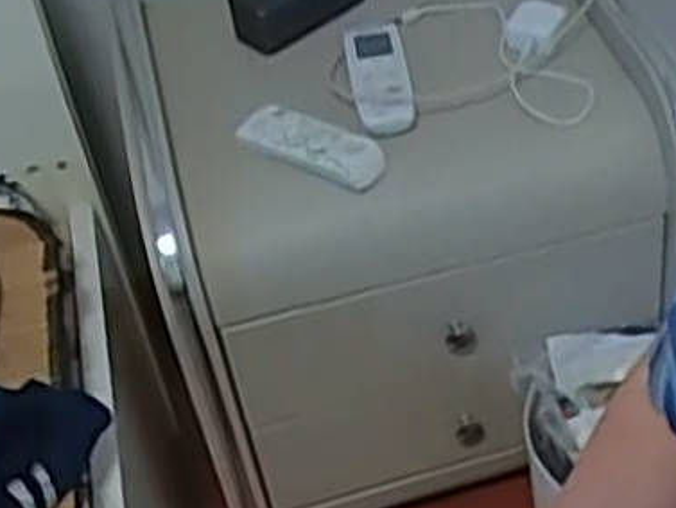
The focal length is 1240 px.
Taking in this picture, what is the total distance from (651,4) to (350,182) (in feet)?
1.29

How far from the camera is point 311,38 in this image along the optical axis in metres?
1.22

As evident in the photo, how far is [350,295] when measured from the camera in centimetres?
108.9

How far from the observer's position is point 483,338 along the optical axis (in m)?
1.13

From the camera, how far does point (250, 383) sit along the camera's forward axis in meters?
1.14

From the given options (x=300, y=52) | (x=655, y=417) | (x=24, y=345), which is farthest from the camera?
(x=300, y=52)

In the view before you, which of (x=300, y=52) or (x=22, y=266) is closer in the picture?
(x=22, y=266)

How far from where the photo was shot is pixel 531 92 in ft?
3.64

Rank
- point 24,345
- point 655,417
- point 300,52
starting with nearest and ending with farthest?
point 655,417 → point 24,345 → point 300,52

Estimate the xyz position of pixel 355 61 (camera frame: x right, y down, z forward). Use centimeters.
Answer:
(1.7, -17.7, 114.5)

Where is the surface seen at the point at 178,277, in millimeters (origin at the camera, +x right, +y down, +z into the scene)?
(-136, 20, 1079)

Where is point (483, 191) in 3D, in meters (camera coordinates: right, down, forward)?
(0.130, -0.056, 1.107)

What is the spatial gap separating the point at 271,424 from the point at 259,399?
0.04 m

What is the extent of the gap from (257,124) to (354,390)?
0.26 m

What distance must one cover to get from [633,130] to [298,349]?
0.38 m

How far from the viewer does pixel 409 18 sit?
1.19 meters

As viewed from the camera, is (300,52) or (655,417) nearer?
(655,417)

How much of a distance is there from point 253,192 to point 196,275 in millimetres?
86

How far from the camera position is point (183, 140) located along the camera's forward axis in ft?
3.80

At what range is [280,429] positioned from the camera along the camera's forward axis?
118.2cm

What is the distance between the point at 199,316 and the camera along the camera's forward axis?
43.08 inches

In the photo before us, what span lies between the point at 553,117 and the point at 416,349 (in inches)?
9.62

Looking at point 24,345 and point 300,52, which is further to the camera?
point 300,52
